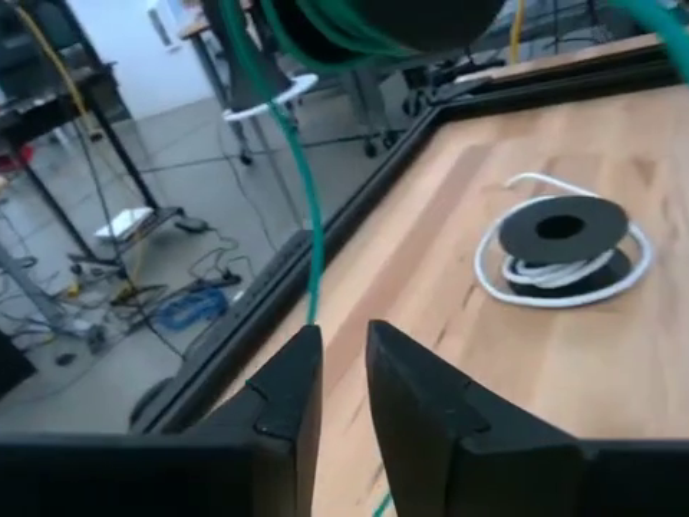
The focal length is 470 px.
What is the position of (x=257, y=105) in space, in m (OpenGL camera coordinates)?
(-0.319, 0.557, -1.680)

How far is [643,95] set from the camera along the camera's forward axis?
45.5 cm

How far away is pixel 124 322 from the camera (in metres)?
2.048

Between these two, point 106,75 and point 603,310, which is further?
point 106,75

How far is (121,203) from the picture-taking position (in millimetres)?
3186

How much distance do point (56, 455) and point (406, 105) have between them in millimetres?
3118

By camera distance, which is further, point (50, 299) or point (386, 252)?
point (50, 299)

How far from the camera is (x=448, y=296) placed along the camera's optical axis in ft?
1.024

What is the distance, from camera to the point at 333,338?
31.6 cm

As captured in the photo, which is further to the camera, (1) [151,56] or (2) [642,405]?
(1) [151,56]

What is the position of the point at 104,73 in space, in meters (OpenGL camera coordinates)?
(-1.203, 0.923, -2.228)

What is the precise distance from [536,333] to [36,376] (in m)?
2.246

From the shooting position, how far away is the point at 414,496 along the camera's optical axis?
3.04 inches

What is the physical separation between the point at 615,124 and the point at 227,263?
1.917 m

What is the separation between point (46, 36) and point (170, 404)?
2.441 meters

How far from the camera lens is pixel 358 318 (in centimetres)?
32.6

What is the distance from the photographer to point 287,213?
7.917ft
